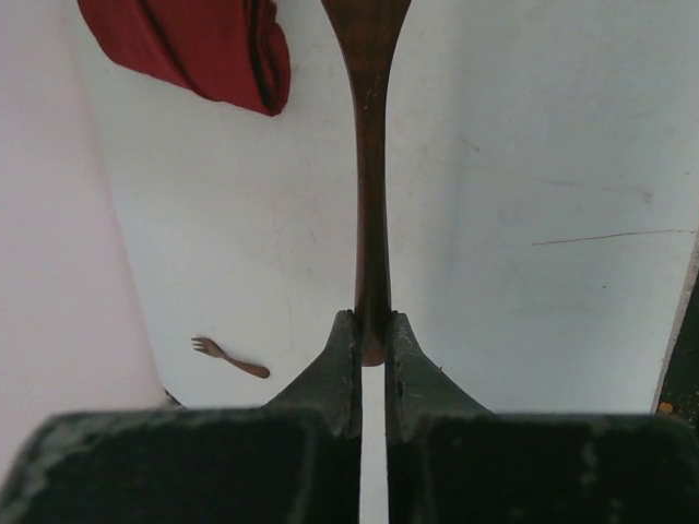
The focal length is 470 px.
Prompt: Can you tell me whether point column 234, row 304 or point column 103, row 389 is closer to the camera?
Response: It's point column 234, row 304.

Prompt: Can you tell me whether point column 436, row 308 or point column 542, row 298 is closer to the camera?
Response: It's point column 542, row 298.

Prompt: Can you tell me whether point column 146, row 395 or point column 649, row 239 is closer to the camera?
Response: It's point column 649, row 239.

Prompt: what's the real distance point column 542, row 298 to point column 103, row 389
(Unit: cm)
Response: 74.0cm or so.

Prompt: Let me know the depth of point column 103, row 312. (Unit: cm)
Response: The camera is 73.8cm from point column 103, row 312.

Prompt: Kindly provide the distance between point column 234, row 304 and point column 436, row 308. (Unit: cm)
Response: Around 28.2cm.

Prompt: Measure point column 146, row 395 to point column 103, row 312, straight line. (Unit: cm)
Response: 18.0cm

